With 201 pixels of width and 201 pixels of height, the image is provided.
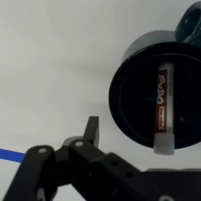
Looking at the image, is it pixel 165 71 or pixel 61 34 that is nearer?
pixel 165 71

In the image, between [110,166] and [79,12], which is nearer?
[110,166]

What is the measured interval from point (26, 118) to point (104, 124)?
0.119m

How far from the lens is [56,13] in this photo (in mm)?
242

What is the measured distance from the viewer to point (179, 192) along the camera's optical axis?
81 mm

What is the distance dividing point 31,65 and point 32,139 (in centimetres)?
12.7

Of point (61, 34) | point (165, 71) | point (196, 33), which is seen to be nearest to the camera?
point (196, 33)

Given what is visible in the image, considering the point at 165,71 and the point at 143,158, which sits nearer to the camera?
the point at 165,71

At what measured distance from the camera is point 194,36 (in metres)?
0.156

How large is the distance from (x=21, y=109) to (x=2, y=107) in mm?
29

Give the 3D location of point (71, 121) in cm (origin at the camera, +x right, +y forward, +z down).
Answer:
(-4.4, 30.9, 3.1)

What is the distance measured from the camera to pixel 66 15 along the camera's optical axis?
24.1 cm

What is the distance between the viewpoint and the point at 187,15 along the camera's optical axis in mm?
187

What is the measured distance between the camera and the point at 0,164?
377mm

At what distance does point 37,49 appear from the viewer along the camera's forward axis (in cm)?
26.6

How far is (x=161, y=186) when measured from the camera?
0.079m

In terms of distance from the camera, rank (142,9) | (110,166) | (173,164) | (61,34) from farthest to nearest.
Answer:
(173,164) → (61,34) → (142,9) → (110,166)

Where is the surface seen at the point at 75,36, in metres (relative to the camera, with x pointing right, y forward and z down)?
(-0.030, 0.251, -0.077)

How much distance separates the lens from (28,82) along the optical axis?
0.952 ft

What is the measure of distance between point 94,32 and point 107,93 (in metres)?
0.080

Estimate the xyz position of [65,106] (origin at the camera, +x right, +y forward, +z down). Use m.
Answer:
(-0.050, 0.298, 0.008)

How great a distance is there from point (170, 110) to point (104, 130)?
14.3 centimetres

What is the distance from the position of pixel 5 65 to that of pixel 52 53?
0.230ft
